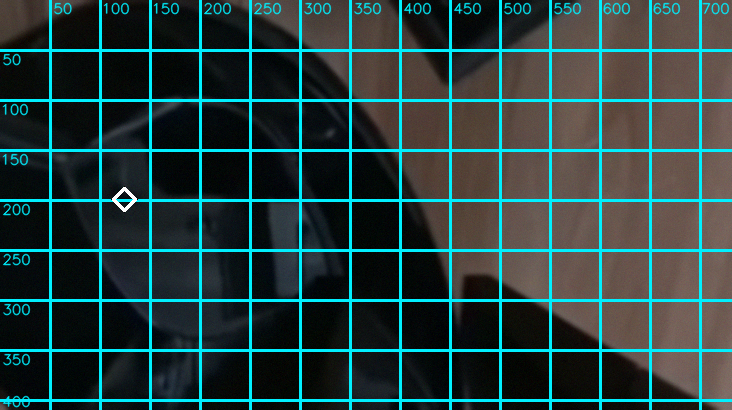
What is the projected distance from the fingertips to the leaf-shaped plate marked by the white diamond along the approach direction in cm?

Approximately 1.6 cm.

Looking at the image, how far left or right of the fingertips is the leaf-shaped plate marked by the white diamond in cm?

Left: 4.6 cm.

